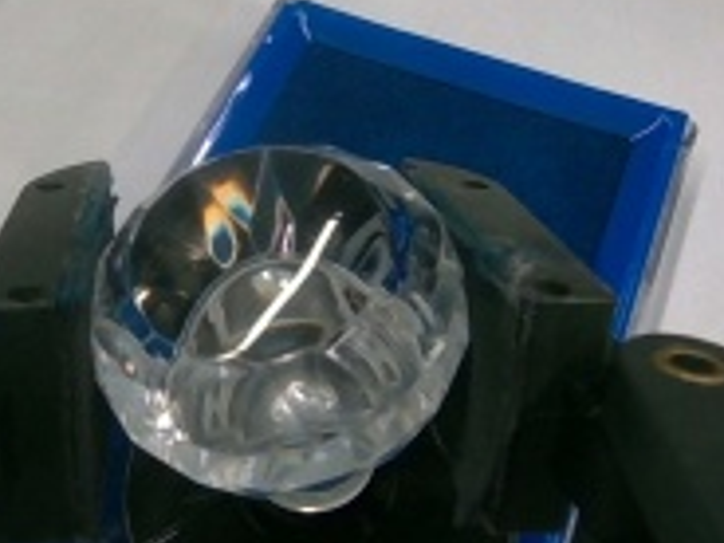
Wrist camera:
viewer distance to the stamp @ (277, 312): 9.3 centimeters
sensor-to-point (659, 324) distance: 16.9 centimeters
camera proximity point (84, 328) vs point (395, 541): point (84, 328)
camera range to point (49, 297): 7.8 centimeters
